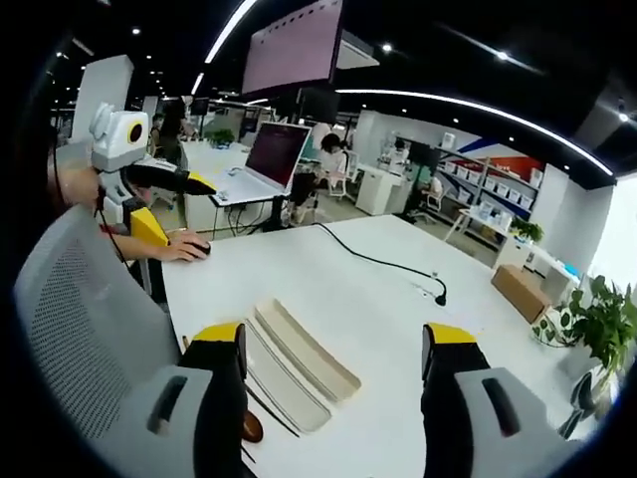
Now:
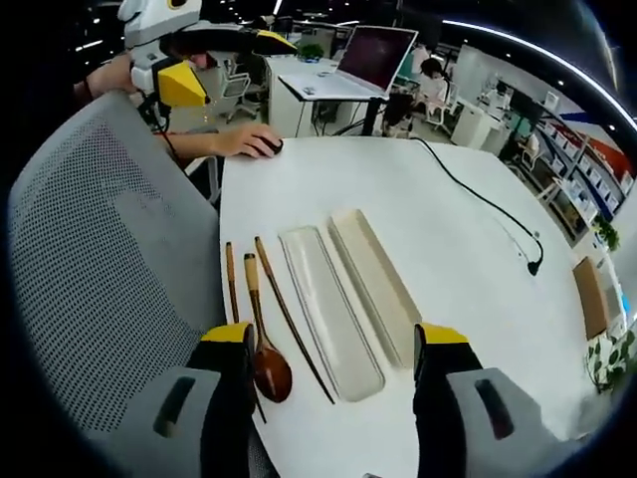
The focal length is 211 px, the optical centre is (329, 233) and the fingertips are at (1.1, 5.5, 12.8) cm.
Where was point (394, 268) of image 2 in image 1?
[309, 334]
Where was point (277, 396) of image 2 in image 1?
[255, 437]
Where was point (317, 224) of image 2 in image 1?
[245, 312]
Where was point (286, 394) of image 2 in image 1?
[261, 436]
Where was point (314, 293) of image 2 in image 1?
[254, 363]
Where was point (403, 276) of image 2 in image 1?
[319, 339]
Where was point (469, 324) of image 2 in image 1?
[388, 363]
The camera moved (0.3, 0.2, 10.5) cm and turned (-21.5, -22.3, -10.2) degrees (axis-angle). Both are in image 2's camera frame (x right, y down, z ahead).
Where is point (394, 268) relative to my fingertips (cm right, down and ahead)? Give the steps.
In image 1: (309, 334)
Lens distortion: too large to triangulate
Depth by eye: about 26.2 cm
Right of the camera: about 8.5 cm
Down from the camera: about 4.5 cm
Offset = (right, down, depth) - fingertips = (8.5, 4.5, 26.2) - (1.1, 5.5, 12.8) = (7.4, -1.0, 13.4) cm
Between the fingers? no
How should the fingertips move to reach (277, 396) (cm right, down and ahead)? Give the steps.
In image 1: (255, 437)
Lens distortion: too large to triangulate
Depth by eye: about 15.0 cm
Right of the camera: about -4.9 cm
Down from the camera: about 15.4 cm
Offset = (right, down, depth) - fingertips = (-4.9, 15.4, 15.0) - (1.1, 5.5, 12.8) = (-6.0, 9.9, 2.2) cm
Between the fingers? no
